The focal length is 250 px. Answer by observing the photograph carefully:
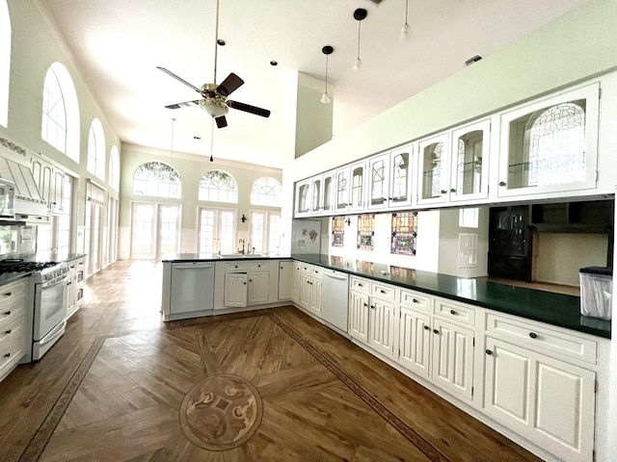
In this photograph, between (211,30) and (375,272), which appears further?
(211,30)

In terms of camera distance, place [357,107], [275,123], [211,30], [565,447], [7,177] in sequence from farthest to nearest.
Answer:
[275,123] → [357,107] → [211,30] → [7,177] → [565,447]

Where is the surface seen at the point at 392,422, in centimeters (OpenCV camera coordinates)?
(59, 134, 177)

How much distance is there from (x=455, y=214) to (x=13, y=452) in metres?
6.34

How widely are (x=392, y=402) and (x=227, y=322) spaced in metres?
2.45

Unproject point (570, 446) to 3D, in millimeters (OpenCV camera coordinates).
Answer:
(1400, 1152, 1347)

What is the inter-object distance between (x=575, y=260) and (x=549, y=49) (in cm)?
507

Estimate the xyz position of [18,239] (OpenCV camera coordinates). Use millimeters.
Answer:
(-3761, 106, 3270)

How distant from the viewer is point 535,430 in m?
1.48

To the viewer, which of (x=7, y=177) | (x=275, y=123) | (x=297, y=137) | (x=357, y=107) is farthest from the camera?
(x=275, y=123)

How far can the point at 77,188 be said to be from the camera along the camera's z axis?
4996 mm

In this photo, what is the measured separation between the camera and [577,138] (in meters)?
1.54

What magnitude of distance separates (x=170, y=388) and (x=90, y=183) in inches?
228

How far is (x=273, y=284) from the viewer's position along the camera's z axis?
4293mm

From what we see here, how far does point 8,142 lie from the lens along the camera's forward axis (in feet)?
9.02

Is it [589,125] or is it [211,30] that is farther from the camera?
[211,30]

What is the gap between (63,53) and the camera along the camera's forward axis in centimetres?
394

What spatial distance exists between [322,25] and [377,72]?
4.76 feet

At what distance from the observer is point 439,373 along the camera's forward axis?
2020mm

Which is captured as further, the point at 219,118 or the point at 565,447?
the point at 219,118

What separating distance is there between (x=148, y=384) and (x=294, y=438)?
1346 mm

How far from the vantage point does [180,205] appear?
968cm

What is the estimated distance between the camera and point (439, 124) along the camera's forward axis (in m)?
2.31
